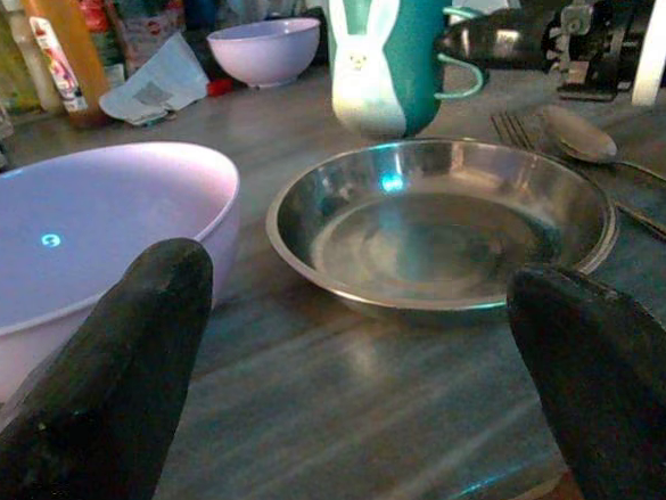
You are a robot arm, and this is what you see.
Of point (261, 465) and point (37, 124), the one farther from the camera is point (37, 124).
The real-world distance between point (445, 41) and point (37, 124) is approximately 49 centimetres.
Of point (225, 16) and point (445, 41), the one with the larger depth is point (225, 16).
In camera coordinates, point (238, 41) has a depth of 51 centimetres.
Point (573, 73) appears at a camera distance of 23 centimetres.
